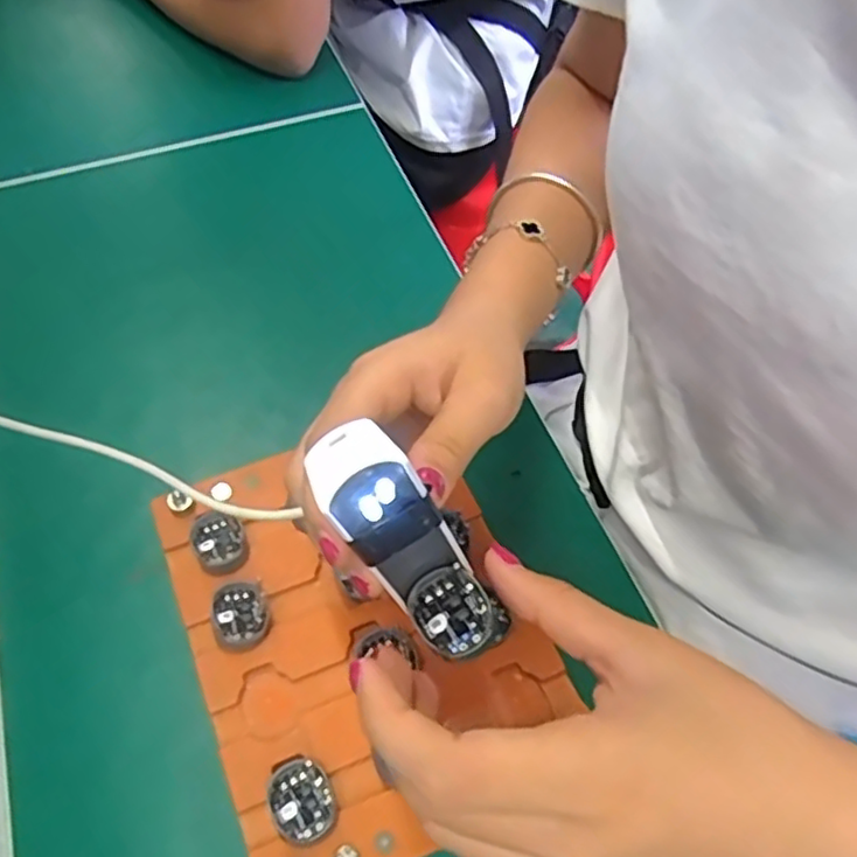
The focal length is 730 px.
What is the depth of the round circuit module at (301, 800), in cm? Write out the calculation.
Endpoints: (301, 755), (301, 846)
Actual size ≈ 3.6 cm
Size in pixels = 846 - 755 = 91 px
Distance = focal length * actual size / size in pixels = 730 * 3.6 / 91 = 28.9 cm
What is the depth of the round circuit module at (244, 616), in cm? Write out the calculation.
Endpoints: (240, 581), (240, 651)
Actual size ≈ 3.2 cm
Size in pixels = 651 - 581 = 70 px
Distance = focal length * actual size / size in pixels = 730 * 3.2 / 70 = 33.4 cm
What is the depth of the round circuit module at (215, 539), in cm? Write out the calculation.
Endpoints: (219, 512), (219, 575)
Actual size ≈ 3.0 cm
Size in pixels = 575 - 512 = 63 px
Distance = focal length * actual size / size in pixels = 730 * 3.0 / 63 = 34.8 cm
